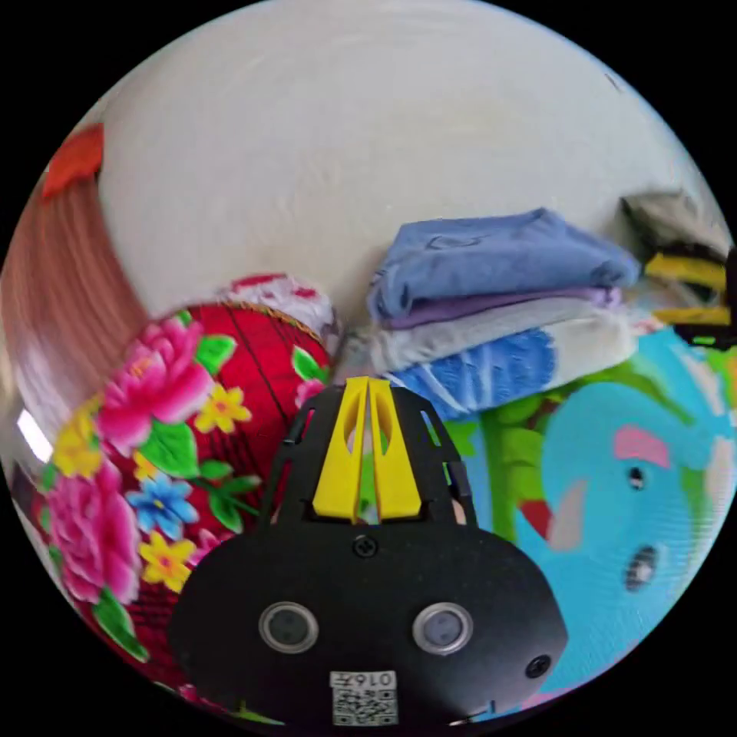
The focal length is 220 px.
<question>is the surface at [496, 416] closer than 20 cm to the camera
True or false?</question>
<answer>False</answer>
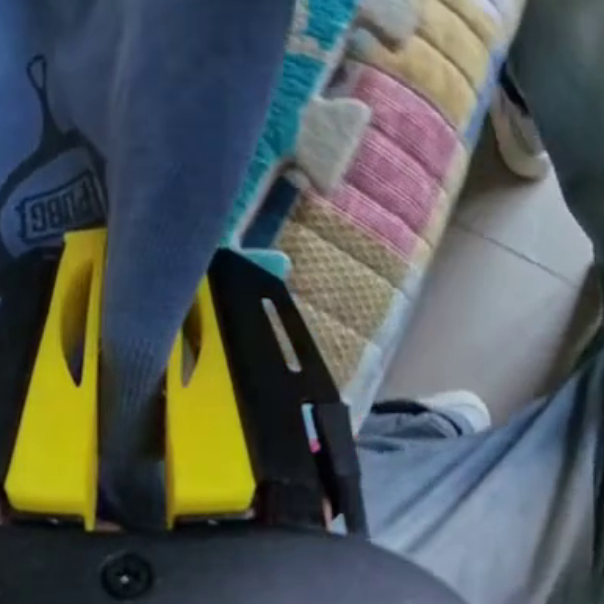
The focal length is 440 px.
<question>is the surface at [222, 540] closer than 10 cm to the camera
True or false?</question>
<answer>True</answer>
